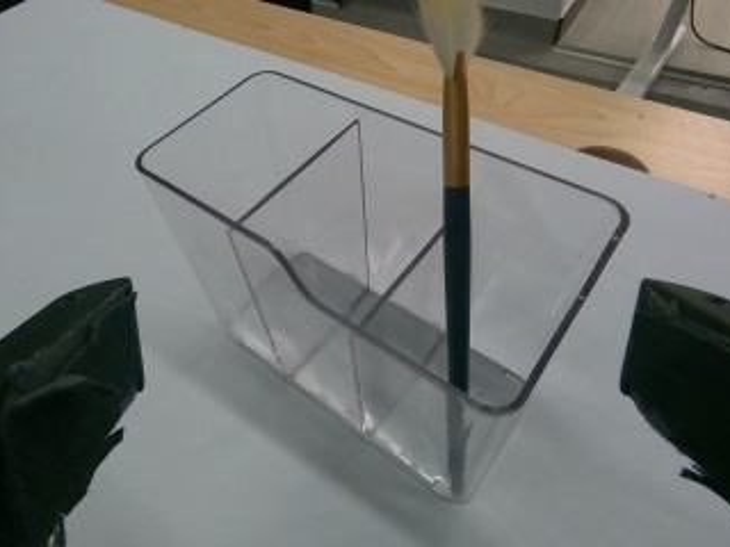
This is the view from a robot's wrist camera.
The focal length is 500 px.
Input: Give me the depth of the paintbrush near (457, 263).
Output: Close to 14.6 cm.
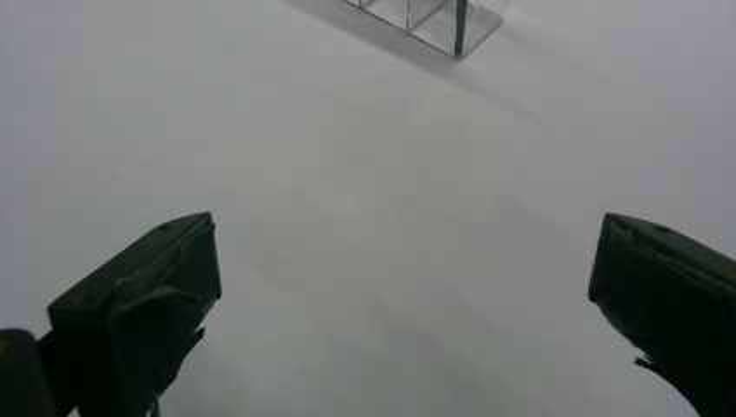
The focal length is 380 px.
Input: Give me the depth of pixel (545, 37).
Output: Close to 25.4 cm.
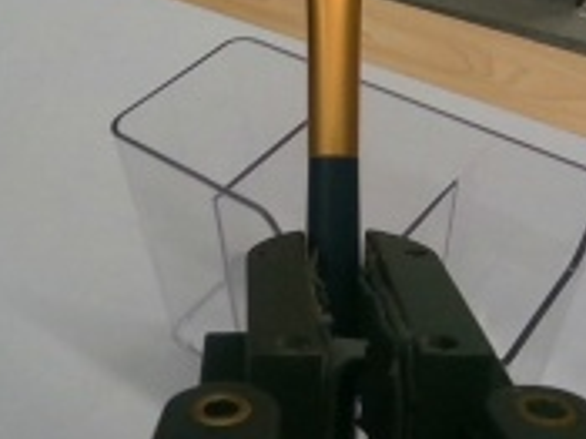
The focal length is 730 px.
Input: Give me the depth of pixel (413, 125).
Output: Close to 21.6 cm.
